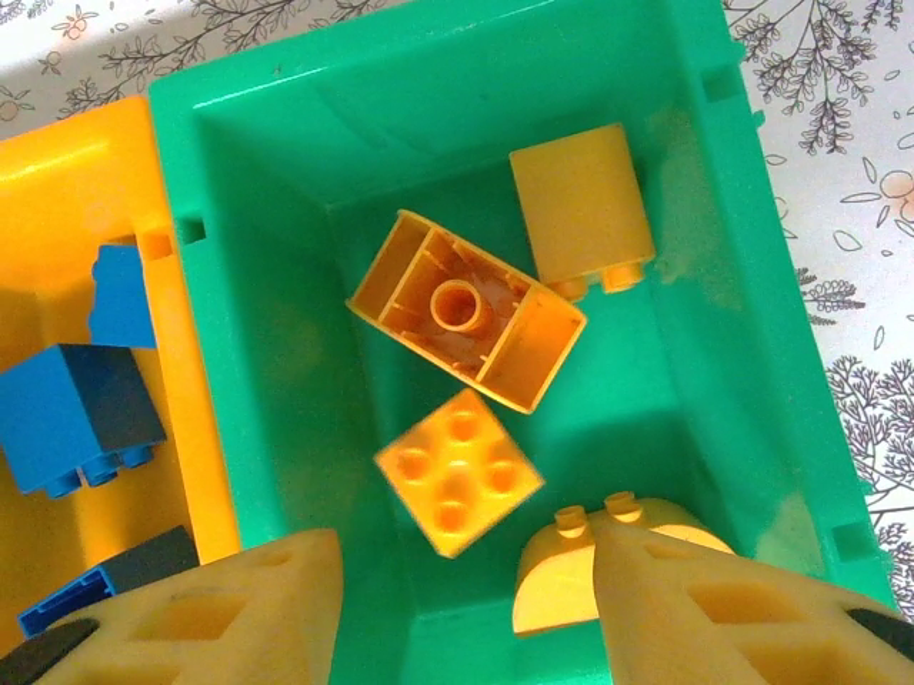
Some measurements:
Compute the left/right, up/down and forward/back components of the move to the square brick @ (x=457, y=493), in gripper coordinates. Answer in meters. left 0.002 m, down 0.024 m and forward 0.044 m
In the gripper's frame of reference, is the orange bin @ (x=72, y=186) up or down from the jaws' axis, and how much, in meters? up 0.049 m
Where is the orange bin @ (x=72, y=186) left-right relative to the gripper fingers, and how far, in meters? left 0.098 m
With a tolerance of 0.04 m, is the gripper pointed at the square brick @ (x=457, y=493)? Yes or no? yes
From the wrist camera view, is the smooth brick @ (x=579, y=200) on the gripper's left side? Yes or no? no
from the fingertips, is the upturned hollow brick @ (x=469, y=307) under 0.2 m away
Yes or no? yes
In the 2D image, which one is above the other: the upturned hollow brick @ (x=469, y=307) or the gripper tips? the upturned hollow brick @ (x=469, y=307)
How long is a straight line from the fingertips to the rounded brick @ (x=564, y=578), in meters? 0.069 m
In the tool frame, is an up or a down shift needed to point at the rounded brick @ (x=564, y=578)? down
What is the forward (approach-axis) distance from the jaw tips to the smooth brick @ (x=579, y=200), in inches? 3.3 in
